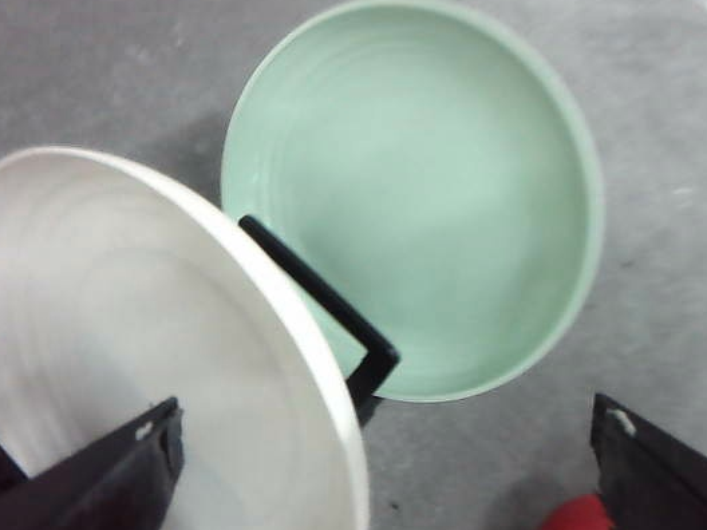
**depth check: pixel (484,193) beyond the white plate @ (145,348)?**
Yes.

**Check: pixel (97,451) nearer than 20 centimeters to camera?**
Yes.

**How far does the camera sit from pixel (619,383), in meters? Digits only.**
0.449

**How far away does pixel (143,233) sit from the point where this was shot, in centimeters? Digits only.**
24.1

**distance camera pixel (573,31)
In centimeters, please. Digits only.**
61.4

